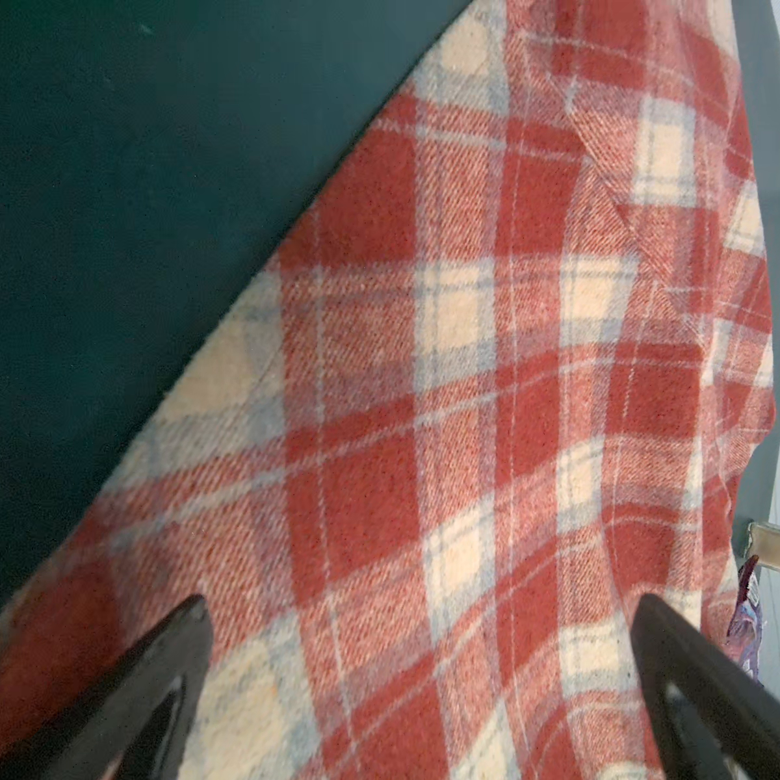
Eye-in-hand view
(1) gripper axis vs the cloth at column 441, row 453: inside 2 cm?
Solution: Yes
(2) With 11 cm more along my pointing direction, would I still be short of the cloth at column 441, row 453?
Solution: No
